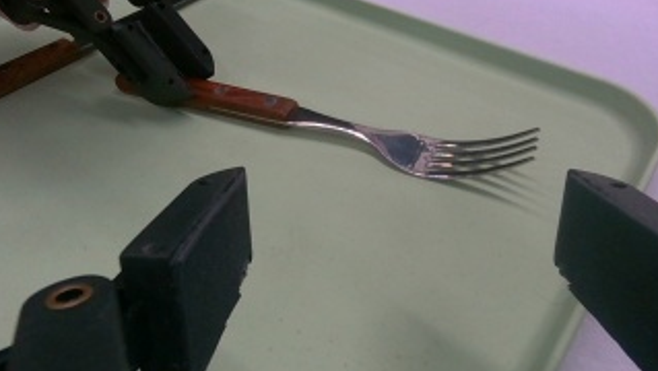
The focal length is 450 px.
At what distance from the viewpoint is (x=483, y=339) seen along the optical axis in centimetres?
13.8

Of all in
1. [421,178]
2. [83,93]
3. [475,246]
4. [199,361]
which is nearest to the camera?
[199,361]

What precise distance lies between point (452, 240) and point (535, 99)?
0.314ft

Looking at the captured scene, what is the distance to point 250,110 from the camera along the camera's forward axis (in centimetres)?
21.1

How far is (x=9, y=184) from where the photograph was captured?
0.651 ft

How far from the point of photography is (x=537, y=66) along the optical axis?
0.704 ft

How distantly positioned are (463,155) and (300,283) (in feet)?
0.29

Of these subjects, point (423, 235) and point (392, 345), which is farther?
point (423, 235)

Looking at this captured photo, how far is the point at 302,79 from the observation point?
23.6 cm

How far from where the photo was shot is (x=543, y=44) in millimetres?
253

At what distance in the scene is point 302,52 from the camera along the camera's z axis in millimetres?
254

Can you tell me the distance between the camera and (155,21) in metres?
0.22

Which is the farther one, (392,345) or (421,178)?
(421,178)

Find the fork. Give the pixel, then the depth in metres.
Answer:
(370, 139), 0.200 metres

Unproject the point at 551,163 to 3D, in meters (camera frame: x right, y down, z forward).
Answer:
(0.095, -0.009, 0.184)

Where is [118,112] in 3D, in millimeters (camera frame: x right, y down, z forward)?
(-103, -36, 228)

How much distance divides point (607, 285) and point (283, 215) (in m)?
0.12

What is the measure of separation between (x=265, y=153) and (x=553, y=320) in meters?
0.13
